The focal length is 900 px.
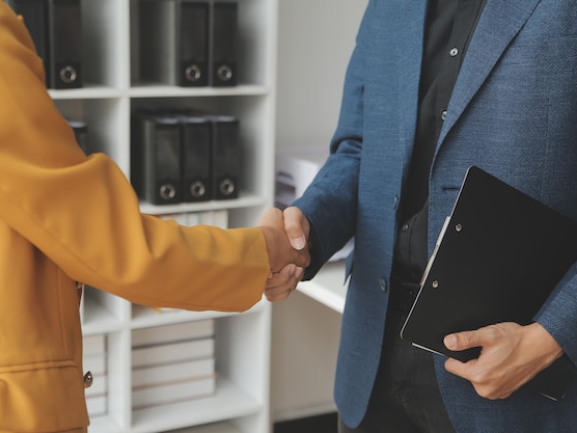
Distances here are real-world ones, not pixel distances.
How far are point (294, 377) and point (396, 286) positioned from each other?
2.06 meters

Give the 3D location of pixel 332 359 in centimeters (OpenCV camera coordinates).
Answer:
(18, 58, 366)

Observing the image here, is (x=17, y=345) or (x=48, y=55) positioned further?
(x=48, y=55)

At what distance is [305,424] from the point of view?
3.64 m

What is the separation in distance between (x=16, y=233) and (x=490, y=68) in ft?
2.50

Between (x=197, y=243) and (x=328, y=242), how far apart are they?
0.37 meters

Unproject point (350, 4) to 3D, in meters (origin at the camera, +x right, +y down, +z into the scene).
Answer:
(0.24, -0.81, 3.42)

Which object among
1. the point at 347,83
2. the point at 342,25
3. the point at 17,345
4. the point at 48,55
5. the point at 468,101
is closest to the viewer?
the point at 17,345

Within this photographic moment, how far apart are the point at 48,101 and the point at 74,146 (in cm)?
8

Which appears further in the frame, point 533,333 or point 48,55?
point 48,55

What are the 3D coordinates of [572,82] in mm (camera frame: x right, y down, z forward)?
(430, -203, 1363)

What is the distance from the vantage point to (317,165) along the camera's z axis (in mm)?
2956

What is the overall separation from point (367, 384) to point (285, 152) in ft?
5.72

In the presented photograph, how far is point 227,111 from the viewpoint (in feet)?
10.3

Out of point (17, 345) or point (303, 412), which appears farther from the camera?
point (303, 412)

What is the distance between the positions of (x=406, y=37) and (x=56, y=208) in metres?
0.70

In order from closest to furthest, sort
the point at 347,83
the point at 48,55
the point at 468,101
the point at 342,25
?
the point at 468,101 → the point at 347,83 → the point at 48,55 → the point at 342,25

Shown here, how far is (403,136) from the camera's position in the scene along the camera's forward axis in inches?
61.5

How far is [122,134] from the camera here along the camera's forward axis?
2.70 meters

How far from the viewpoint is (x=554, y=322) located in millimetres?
1362

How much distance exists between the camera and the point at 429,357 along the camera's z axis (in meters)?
1.54

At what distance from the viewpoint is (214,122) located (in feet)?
9.34

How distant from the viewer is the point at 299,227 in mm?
1651
